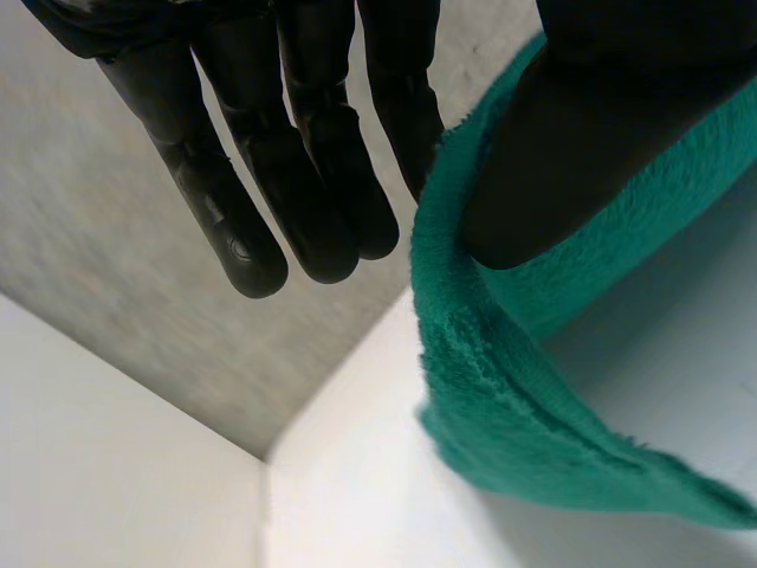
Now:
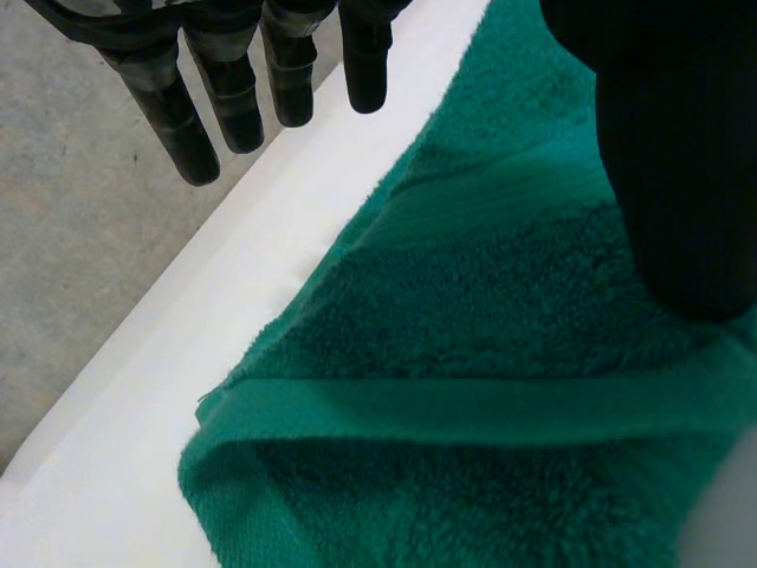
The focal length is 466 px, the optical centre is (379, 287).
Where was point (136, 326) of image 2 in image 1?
[360, 376]
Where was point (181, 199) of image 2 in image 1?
[386, 278]
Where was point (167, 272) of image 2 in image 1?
[375, 333]
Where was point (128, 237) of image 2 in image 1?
[349, 305]
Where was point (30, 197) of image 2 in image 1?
[294, 280]
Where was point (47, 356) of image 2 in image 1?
[295, 385]
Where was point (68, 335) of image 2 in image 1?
[307, 371]
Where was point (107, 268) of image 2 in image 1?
[334, 326]
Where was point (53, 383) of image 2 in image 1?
[296, 403]
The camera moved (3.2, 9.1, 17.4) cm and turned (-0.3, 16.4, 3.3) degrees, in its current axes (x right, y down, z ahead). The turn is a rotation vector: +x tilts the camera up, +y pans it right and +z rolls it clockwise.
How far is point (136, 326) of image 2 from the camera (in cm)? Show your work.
In image 1: (360, 376)
Lens distortion: small
Corrected for the turn = (360, 376) rotated by (0.3, -16.4, -3.3) degrees = (227, 383)
Disparity in x = 227 - 136 = 91 px
Pixels from centre = 227 - 379 = -152 px
Depth = (focal length × move right - pixels from centre × move ahead) / disparity = (466 × 3.2 - (-152) × 17.4) / 91 = (1491.2 - (-2644.8)) / 91 = 4136 / 91 = 45.5 cm
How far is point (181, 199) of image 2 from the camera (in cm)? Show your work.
In image 1: (386, 278)
Lens distortion: small
Corrected for the turn = (386, 278) rotated by (0.3, -16.4, -3.3) degrees = (249, 279)
Disparity in y = 279 - 199 = 80 px
Pixels from centre = 279 - 287 = -8 px
Depth = (focal length × move down - pixels from centre × move ahead) / disparity = (466 × 9.1 - (-8) × 17.4) / 80 = (4240.6 - (-139.2)) / 80 = 4379.8 / 80 = 54.7 cm
